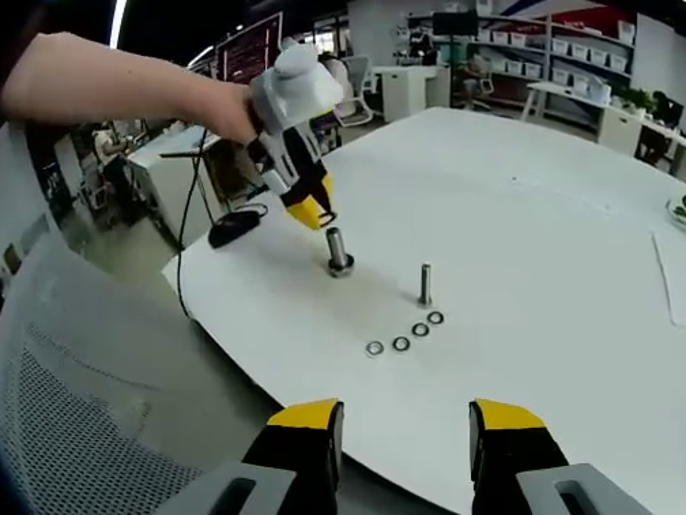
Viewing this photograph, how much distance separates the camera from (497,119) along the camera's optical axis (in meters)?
0.91

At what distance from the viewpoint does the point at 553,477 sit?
0.130 feet

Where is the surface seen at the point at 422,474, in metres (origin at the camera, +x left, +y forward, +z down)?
(-0.059, 0.186, 0.184)

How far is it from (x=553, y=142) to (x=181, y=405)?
1113 mm

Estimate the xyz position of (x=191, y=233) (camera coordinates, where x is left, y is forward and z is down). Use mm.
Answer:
(1181, 1995, -195)

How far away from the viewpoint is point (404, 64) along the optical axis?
4.14m

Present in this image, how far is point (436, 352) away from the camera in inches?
10.86

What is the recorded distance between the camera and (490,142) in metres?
0.70

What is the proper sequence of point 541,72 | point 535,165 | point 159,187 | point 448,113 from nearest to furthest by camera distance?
1. point 535,165
2. point 448,113
3. point 159,187
4. point 541,72

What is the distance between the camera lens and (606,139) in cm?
162.9

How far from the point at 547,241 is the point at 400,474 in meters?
0.39

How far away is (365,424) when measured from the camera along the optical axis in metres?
0.23

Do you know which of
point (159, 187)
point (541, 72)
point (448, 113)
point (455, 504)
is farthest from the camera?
point (541, 72)

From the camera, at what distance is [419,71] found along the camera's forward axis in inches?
120.42

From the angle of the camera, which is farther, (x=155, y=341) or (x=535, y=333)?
(x=155, y=341)

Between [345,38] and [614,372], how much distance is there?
618.2cm

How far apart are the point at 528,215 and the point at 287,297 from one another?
1.357 ft

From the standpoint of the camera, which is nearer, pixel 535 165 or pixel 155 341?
pixel 155 341

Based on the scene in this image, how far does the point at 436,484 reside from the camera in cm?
17.6

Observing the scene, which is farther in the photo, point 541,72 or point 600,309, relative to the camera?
point 541,72

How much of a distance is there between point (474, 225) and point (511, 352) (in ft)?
0.76

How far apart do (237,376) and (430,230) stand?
0.34m

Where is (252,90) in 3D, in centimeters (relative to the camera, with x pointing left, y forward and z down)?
(9.7, 24.1, -16.4)
